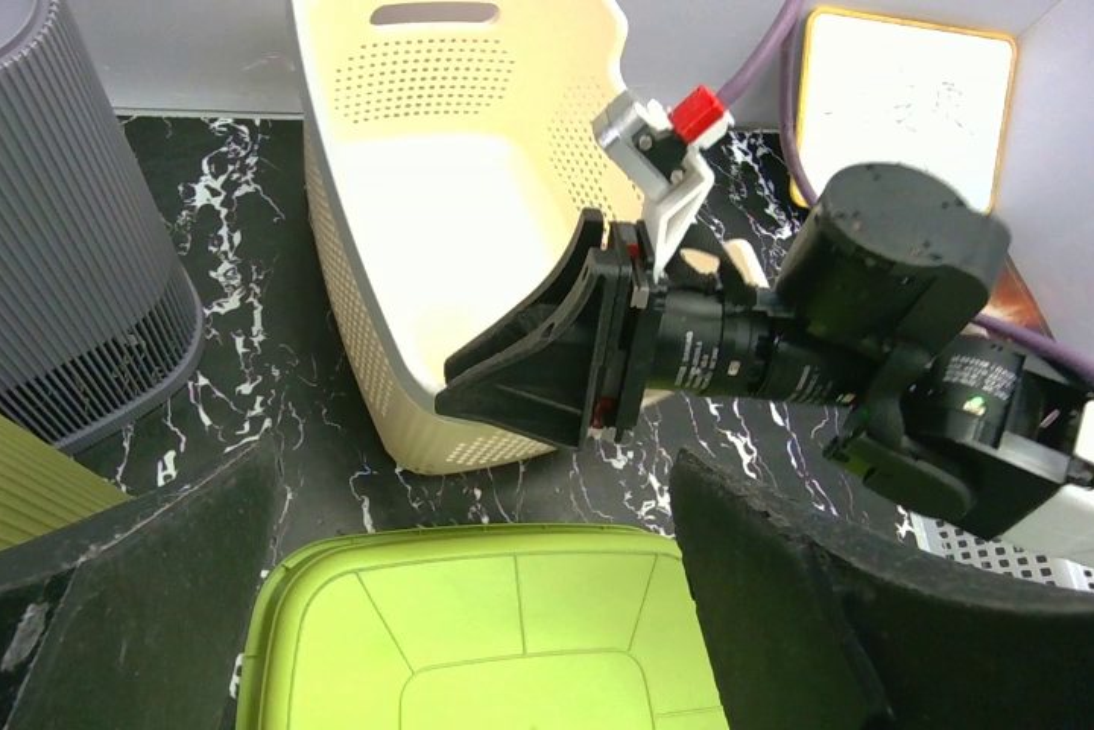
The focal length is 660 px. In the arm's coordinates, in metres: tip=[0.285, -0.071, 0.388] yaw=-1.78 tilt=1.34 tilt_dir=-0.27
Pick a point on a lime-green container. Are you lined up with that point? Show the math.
Lime-green container: at (503, 627)
Going straight down, the gripper lands at: (353, 605)
Error right in the picture ≈ 0.097 m
Error up in the picture ≈ -0.009 m
Picture right, in the arm's axes = (cos(yaw), sin(yaw)) = (cos(-1.78), sin(-1.78)) = (-0.208, -0.978)
Picture up, in the arm's axes = (-sin(yaw), cos(yaw)) = (0.978, -0.208)
Move = error right × picture right + error up × picture up = 0.097 × (-0.208, -0.978) + (-0.009) × (0.978, -0.208) = (-0.029, -0.093) m
Target = tip + move = (0.285, -0.071) + (-0.029, -0.093) = (0.256, -0.164) m
Distance to move = √((-0.029)² + (-0.093)²) = 0.097 m
Lined up (within 0.02 m)? 0.097 ≥ 0.02, so no
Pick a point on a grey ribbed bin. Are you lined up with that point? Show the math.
Grey ribbed bin: at (20, 288)
Going straight down, the gripper lands at: (353, 605)
Error right in the picture ≈ -0.191 m
Error up in the picture ≈ 0.134 m
Picture right, in the arm's axes = (cos(yaw), sin(yaw)) = (cos(-1.78), sin(-1.78)) = (-0.208, -0.978)
Picture up, in the arm's axes = (-sin(yaw), cos(yaw)) = (0.978, -0.208)
Move = error right × picture right + error up × picture up = -0.191 × (-0.208, -0.978) + 0.134 × (0.978, -0.208) = (0.171, 0.159) m
Target = tip + move = (0.285, -0.071) + (0.171, 0.159) = (0.456, 0.088) m
Distance to move = √(0.171² + 0.159²) = 0.233 m
Lined up (within 0.02 m)? 0.233 ≥ 0.02, so no
